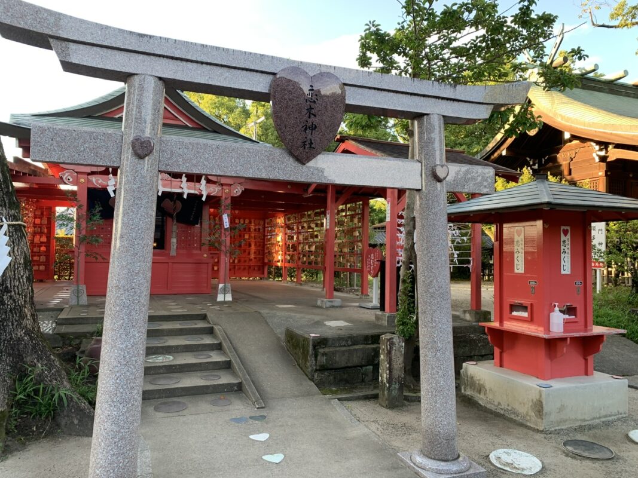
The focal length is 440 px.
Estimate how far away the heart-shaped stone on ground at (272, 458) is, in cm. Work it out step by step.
Opposite edges: (262, 458), (284, 458)
Actual size ≈ 21.2 cm
Size in the image = 284 − 262 = 22 px
Depth = focal length × actual size ÷ size in the image = 440 × 21.2 ÷ 22 = 424.0 cm
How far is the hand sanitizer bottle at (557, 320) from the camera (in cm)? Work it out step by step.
Opposite edges: (557, 303), (556, 333)
Actual size ≈ 38.4 cm
Size in the image = √((557 − 556)² + (333 − 303)²) = 30 px
Depth = focal length × actual size ÷ size in the image = 440 × 38.4 ÷ 30 = 563.2 cm
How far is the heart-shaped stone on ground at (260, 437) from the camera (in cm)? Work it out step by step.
Opposite edges: (249, 437), (268, 437)
Actual size ≈ 21.2 cm
Size in the image = 268 − 249 = 19 px
Depth = focal length × actual size ÷ size in the image = 440 × 21.2 ÷ 19 = 490.9 cm
